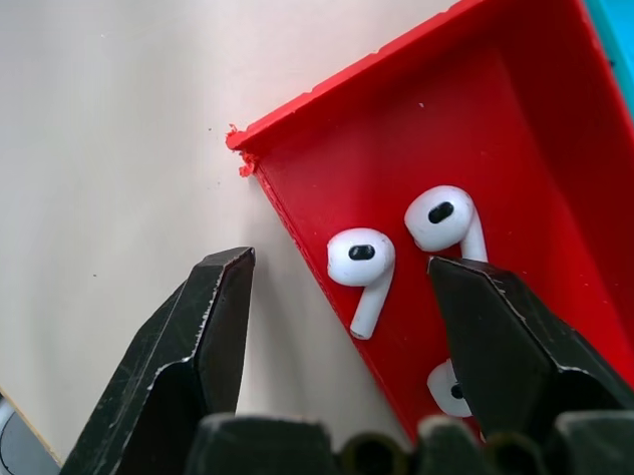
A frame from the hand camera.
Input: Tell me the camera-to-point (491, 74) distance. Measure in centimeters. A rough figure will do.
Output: 10 cm
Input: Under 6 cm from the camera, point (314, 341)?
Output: no
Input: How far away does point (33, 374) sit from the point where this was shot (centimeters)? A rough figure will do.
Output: 11 cm
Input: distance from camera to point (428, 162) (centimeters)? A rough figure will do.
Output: 11 cm
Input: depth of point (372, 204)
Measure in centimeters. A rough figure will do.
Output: 11 cm
